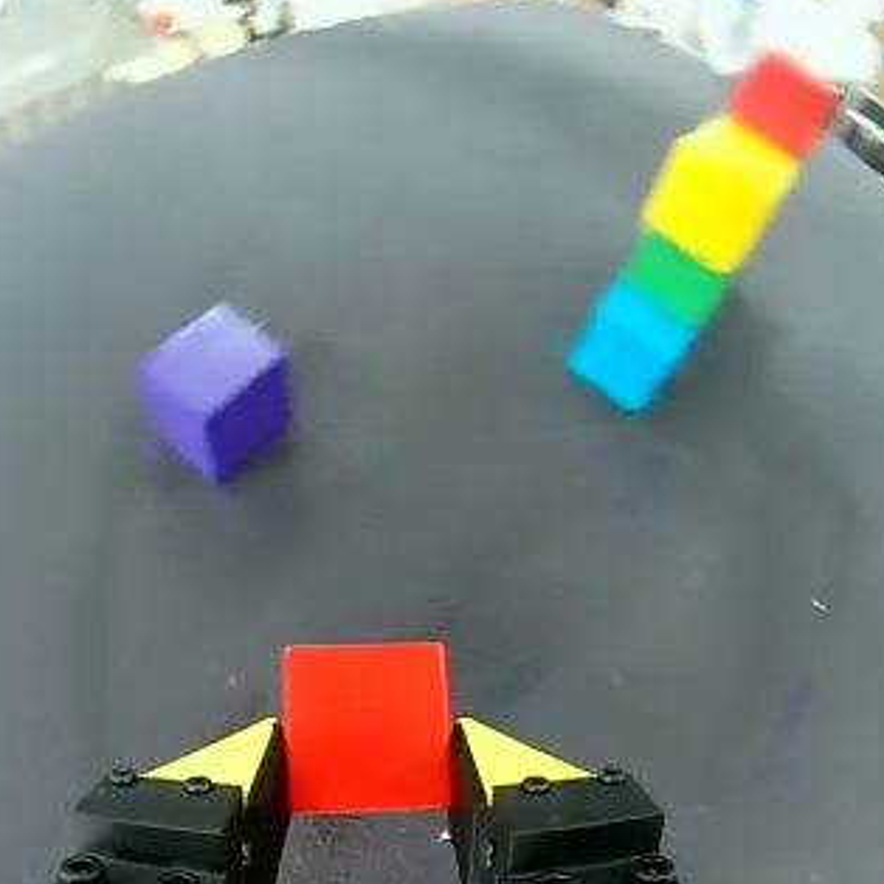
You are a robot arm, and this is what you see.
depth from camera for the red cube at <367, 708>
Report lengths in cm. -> 10 centimeters
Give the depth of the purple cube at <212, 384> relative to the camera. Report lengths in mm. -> 143 millimeters
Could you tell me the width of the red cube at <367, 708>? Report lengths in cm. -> 3 centimeters
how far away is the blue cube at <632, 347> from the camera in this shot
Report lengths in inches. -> 7 inches
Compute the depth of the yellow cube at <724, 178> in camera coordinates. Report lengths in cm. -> 12 centimeters
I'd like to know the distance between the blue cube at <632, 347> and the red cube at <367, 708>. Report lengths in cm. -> 14 centimeters
